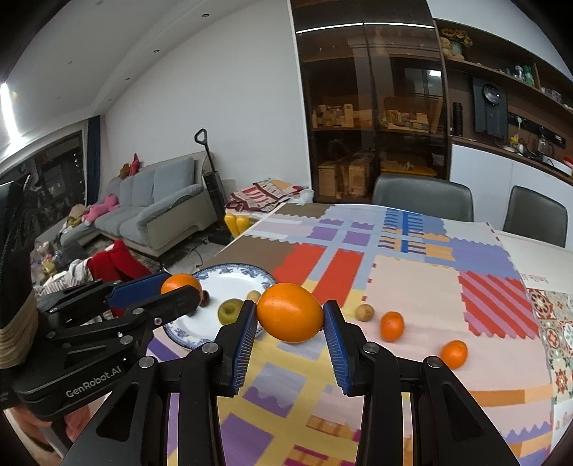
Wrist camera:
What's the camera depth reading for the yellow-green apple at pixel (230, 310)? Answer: 29.3 centimeters.
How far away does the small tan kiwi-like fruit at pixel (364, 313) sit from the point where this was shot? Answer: 29.3 centimeters.
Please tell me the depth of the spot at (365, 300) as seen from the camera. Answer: 34.1 centimeters.
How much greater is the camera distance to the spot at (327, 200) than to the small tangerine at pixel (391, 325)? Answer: 114.4 centimeters.
